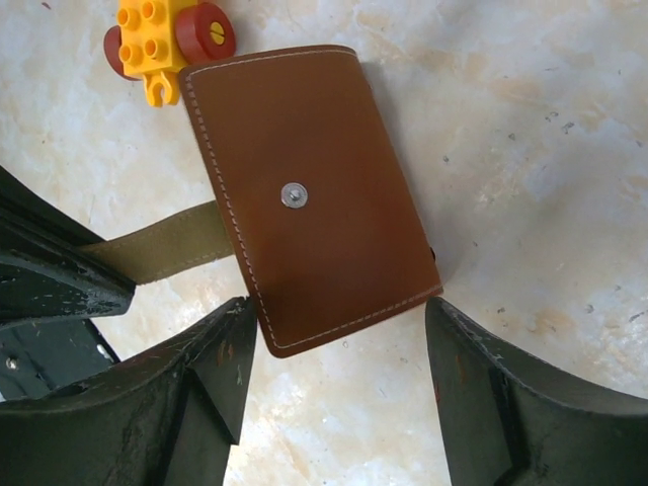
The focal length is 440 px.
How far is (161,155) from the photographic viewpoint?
0.813 ft

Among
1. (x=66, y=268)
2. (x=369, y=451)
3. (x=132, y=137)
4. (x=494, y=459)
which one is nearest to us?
(x=494, y=459)

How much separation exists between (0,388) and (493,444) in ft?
1.27

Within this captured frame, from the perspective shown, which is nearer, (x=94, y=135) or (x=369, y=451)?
(x=369, y=451)

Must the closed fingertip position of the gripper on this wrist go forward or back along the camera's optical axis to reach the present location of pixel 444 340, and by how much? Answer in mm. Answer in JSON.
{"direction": "back", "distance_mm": 31}

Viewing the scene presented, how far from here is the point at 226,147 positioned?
0.15m

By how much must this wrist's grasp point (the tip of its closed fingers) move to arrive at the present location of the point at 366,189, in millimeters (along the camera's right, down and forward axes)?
(10, -41, 10)

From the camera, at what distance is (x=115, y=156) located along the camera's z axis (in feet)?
0.87

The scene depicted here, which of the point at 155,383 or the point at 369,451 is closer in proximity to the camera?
the point at 155,383

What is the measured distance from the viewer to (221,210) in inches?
5.83

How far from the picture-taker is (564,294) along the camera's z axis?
0.16 meters

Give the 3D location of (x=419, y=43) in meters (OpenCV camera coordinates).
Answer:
(0.039, -0.081, 0.174)

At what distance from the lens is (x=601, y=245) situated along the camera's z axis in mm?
152

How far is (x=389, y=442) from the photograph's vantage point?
0.662 ft

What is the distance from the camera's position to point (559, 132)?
0.15 m

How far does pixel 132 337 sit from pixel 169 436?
0.728ft

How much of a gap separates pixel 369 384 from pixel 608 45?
165 millimetres

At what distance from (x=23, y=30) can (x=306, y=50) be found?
9.39 inches

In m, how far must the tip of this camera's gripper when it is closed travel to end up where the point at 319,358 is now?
0.07

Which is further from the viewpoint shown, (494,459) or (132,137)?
(132,137)

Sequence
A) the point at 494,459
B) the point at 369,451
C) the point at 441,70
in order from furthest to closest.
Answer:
the point at 369,451 > the point at 441,70 > the point at 494,459

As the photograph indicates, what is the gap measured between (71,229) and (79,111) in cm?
18.5

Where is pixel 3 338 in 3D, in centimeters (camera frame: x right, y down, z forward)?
(-23.5, 7.0, 33.2)

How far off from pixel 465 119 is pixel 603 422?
0.14 metres

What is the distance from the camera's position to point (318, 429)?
220mm

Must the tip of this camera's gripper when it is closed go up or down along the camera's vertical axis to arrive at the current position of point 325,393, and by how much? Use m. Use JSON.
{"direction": "down", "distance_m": 0.052}

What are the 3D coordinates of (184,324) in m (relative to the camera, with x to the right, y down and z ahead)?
(-0.079, 0.047, 0.255)
